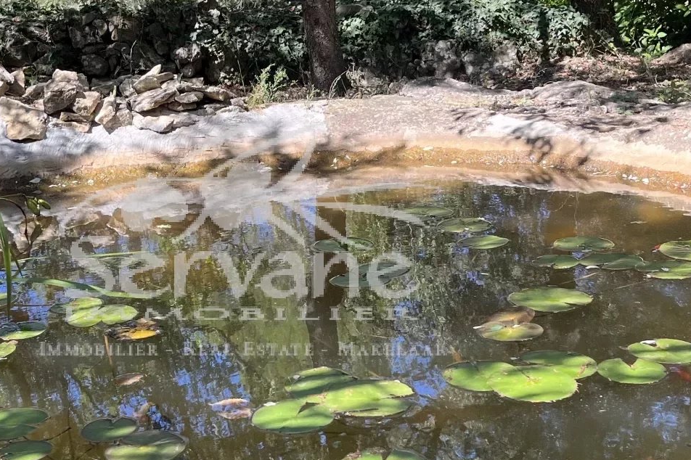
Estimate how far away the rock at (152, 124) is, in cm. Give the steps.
Endpoints: (131, 123), (177, 122)
Real size ≈ 31.6 cm
Apparent size = √((177 − 131)² + (123 − 122)²) = 46 px
Focal length ≈ 890 px
Depth = focal length × real size ÷ apparent size = 890 × 31.6 ÷ 46 = 611.4 cm
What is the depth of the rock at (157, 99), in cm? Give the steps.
Endpoints: (132, 107), (177, 90)
Real size ≈ 36.1 cm
Apparent size = √((177 − 132)² + (107 − 90)²) = 48 px
Depth = focal length × real size ÷ apparent size = 890 × 36.1 ÷ 48 = 669.4 cm
